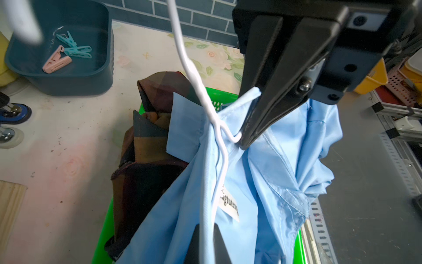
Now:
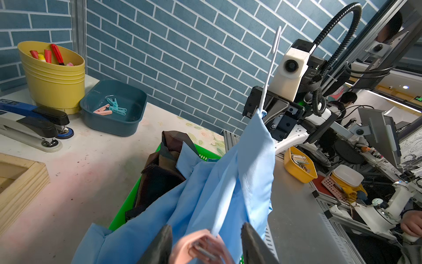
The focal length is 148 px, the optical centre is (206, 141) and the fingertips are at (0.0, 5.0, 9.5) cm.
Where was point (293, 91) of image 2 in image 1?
out of view
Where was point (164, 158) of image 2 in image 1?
[144, 139]
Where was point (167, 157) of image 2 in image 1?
[149, 135]
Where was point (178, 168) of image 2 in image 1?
[170, 152]
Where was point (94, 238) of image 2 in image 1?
out of view
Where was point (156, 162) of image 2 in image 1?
[131, 154]
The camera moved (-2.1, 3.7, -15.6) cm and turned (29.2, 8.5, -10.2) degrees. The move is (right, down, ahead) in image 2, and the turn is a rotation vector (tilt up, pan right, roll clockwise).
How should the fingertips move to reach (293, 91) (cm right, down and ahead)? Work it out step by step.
Same point in image 1: out of view, so can't triangulate
Depth by eye ≈ 25.5 cm
Right of the camera ≈ 15.0 cm
Down from the camera ≈ -8.1 cm
From the fingertips = (right, down, depth) - fingertips = (15.0, -8.1, 25.5) - (0.0, 5.0, 9.5) = (15.0, -13.1, 16.0) cm
Between the fingers? no
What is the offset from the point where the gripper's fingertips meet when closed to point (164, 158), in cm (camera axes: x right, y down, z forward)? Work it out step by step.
Same point in image 1: (144, 139)
Lens distortion: small
Corrected for the turn = (144, 139) rotated by (-29.2, -8.5, 10.2) degrees = (100, 208)
Parallax in x = 100 - 164 = -64 px
Pixels from centre = 100 - 206 = -106 px
Depth = (focal length · move right - pixels from centre · move ahead) / parallax = (148 · (-2.1) - (-106) · (-15.6)) / (-64) = (-310.8 - 1653.6) / (-64) = -1964.4 / (-64) = 30.7 cm
Right of the camera ≈ -8.7 cm
Down from the camera ≈ 3.2 cm
From the fingertips = (right, down, depth) - fingertips = (-8.7, 3.2, 30.7) - (0.0, 5.0, 9.5) = (-8.7, -1.8, 21.2) cm
Between the fingers? no
